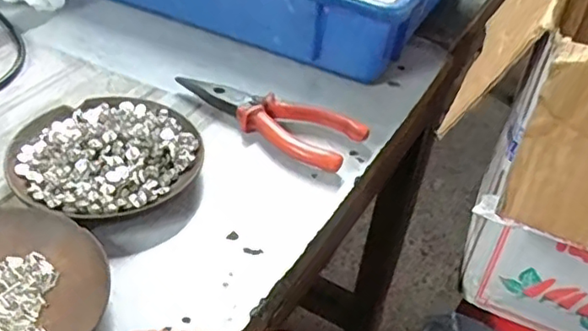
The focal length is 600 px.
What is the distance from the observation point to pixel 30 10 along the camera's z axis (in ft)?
1.730

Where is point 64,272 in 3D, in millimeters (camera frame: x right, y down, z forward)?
(-115, 53, 296)

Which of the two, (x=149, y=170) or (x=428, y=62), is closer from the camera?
(x=149, y=170)

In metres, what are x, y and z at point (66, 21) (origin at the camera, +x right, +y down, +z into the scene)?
(-0.199, -0.125, 0.521)

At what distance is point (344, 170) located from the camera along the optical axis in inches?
15.67

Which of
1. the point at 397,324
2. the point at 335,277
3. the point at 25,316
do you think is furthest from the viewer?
the point at 335,277

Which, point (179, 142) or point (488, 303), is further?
point (488, 303)

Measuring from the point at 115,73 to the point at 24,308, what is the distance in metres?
0.236

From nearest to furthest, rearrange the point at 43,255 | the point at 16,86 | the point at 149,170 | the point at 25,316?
the point at 25,316
the point at 43,255
the point at 149,170
the point at 16,86

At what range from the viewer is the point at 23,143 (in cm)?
36.3

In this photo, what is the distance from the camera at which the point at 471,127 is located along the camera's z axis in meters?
1.532

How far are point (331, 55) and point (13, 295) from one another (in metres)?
0.300

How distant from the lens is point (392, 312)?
111.3cm

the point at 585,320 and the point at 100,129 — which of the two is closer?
the point at 100,129

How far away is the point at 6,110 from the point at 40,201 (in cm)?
11.9

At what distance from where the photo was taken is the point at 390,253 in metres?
0.744

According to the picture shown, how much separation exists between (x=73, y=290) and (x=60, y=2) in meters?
0.340

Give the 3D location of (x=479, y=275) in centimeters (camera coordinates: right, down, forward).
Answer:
(14.7, 8.7, 47.1)

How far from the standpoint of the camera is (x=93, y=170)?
0.343m

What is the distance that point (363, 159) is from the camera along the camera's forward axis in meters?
0.409

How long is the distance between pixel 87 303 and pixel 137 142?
116 millimetres

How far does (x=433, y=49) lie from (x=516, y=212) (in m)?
0.239

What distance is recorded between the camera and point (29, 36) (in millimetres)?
495
